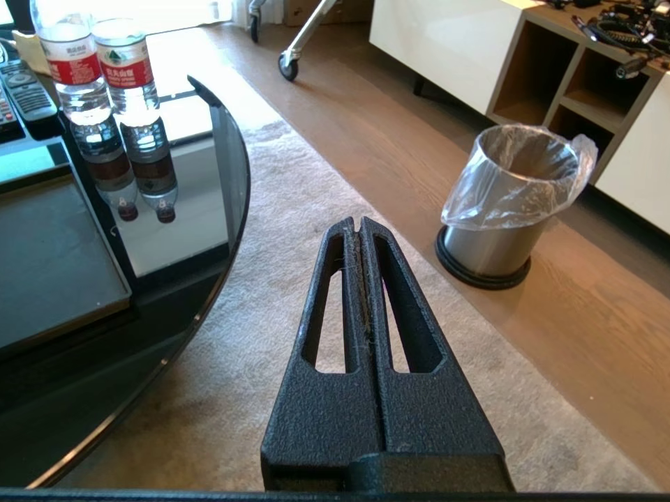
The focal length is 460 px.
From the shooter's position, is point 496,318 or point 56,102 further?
point 496,318

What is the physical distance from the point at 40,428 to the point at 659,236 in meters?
1.414

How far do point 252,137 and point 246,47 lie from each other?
0.685 m

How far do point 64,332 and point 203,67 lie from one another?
1.548 meters

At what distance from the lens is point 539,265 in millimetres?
1133

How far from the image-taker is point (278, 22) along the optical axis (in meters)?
2.087

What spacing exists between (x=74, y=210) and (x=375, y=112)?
49.01 inches

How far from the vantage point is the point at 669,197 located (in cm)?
104.8

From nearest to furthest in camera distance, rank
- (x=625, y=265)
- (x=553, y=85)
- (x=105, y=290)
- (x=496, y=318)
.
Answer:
(x=105, y=290)
(x=496, y=318)
(x=625, y=265)
(x=553, y=85)

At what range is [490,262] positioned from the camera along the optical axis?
1031 millimetres

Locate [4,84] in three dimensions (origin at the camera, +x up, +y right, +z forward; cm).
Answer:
(25.5, -50.4, 67.3)

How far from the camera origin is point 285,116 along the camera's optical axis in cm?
153.2

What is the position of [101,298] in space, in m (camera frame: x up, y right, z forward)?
(-0.047, -0.227, 0.430)

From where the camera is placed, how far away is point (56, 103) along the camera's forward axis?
2.165ft

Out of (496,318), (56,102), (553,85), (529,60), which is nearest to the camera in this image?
(56,102)

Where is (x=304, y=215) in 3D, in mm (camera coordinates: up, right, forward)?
(91, -82, 1186)

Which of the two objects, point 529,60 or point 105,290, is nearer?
point 105,290

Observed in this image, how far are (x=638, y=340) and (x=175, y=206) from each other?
0.994m

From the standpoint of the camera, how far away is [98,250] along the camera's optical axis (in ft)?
1.543

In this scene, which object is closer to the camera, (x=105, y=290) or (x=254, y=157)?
(x=105, y=290)

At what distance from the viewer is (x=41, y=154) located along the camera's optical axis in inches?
22.91

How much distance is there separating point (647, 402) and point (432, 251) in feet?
1.739

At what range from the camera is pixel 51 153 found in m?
0.587
